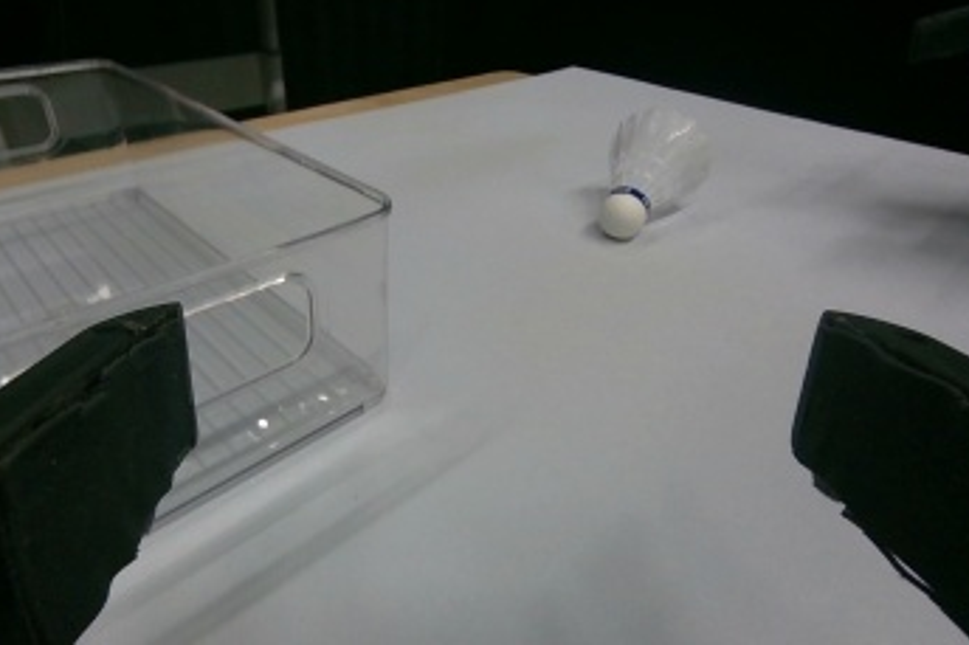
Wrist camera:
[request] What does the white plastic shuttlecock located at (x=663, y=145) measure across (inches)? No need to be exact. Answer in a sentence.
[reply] The real-world width of the white plastic shuttlecock located at (x=663, y=145) is close to 2 inches.
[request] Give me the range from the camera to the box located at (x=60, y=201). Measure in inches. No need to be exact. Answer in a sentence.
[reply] The box located at (x=60, y=201) has a depth from the camera of 14 inches.
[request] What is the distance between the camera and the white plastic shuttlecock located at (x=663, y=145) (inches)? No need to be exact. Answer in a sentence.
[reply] The depth of the white plastic shuttlecock located at (x=663, y=145) is 14 inches.
